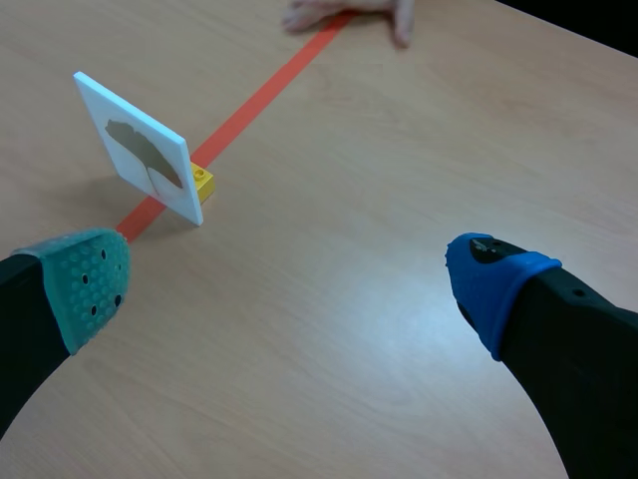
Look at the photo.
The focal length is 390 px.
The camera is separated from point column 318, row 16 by 472 millimetres.
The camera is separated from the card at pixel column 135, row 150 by 280 millimetres.
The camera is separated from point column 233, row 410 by 265 millimetres.
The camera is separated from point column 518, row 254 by 89 millimetres.
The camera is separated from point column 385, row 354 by 295 millimetres.
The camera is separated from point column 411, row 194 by 367 millimetres.
